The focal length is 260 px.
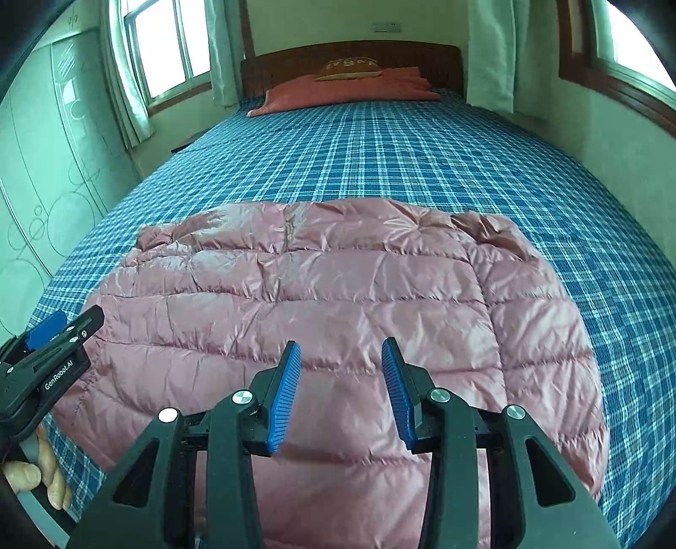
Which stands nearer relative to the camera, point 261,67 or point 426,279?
point 426,279

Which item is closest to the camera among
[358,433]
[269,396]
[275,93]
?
[269,396]

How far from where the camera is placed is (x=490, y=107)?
21.95 inches

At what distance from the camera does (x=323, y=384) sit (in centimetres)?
17.5

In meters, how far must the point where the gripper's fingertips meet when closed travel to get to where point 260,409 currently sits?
0.062

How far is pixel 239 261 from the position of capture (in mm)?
269

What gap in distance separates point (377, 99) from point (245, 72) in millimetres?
1042

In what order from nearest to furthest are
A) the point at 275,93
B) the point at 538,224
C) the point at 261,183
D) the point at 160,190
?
the point at 538,224 < the point at 261,183 < the point at 160,190 < the point at 275,93

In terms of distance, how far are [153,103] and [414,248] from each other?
8.463 ft

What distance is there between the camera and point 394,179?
39.2 cm

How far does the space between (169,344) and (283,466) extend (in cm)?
15.6

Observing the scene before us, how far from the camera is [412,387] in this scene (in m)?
0.082

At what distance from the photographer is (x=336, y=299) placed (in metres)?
0.228

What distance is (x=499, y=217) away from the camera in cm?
27.5

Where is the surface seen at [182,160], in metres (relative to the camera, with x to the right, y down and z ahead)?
(-0.571, -0.438, 0.725)

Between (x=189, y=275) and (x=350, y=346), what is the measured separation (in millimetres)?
201

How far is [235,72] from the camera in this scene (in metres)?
1.207

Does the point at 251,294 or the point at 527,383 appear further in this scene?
the point at 251,294

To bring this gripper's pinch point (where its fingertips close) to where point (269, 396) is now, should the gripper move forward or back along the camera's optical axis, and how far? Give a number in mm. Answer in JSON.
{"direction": "back", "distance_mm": 50}

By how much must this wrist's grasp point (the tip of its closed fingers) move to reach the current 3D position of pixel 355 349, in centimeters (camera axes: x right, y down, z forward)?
(0.8, 1.3, 6.3)

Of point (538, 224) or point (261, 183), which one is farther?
point (261, 183)

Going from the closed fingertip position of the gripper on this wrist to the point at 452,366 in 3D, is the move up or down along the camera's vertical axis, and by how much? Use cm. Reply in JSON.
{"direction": "down", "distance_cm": 2.4}

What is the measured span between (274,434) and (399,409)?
43 mm

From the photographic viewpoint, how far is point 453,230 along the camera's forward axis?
27.3 centimetres

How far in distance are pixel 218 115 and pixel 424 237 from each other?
6.500 ft

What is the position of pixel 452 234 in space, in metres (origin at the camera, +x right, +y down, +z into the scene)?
(0.123, -0.054, 0.269)

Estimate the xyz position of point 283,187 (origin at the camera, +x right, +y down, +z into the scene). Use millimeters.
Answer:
(-99, -161, 410)
